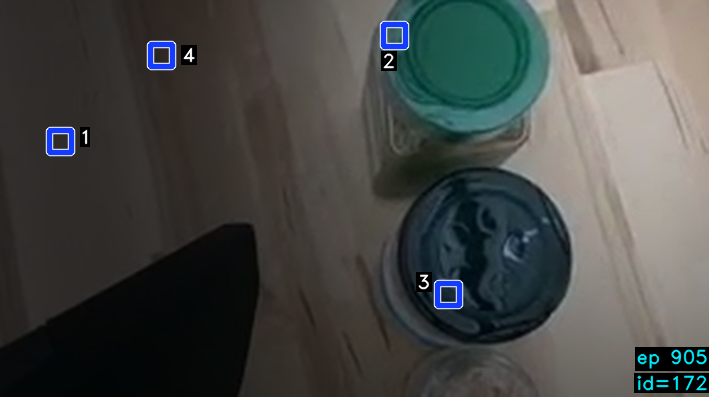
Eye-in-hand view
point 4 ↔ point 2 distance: 13.7 cm
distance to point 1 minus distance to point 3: 10.9 cm
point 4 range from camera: 31.3 cm
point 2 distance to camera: 20.6 cm
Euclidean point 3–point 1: 17.6 cm
